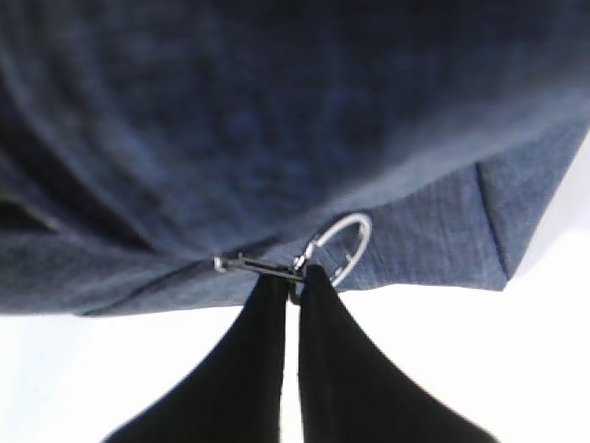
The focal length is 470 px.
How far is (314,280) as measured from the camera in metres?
0.111

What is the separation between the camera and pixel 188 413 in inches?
2.55

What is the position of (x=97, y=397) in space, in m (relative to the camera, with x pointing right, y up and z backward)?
(-0.089, -0.079, -0.221)

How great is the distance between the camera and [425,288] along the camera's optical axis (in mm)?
175

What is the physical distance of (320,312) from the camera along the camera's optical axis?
0.096 m

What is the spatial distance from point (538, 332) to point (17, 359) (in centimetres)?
23.5

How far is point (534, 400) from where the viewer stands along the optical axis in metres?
0.158

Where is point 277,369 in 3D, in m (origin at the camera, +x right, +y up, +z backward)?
(-0.003, -0.024, -0.080)

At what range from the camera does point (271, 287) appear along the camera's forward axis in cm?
10.7

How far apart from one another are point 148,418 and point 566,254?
0.481 ft

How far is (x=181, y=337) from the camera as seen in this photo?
210 millimetres

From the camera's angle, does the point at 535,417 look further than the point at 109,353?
No

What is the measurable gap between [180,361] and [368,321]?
0.084 meters

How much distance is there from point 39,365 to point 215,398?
0.678ft

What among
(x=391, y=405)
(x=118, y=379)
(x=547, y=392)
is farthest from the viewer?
(x=118, y=379)

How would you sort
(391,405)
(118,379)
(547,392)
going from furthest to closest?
(118,379) > (547,392) > (391,405)

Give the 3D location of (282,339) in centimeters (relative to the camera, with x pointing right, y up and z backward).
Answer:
(-0.2, -2.2, -9.1)

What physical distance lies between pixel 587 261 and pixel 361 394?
12.4 cm

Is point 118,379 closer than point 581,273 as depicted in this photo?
No

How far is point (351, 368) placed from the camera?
0.077 metres

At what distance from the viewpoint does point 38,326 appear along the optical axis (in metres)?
0.240

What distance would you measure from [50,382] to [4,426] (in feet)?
0.115
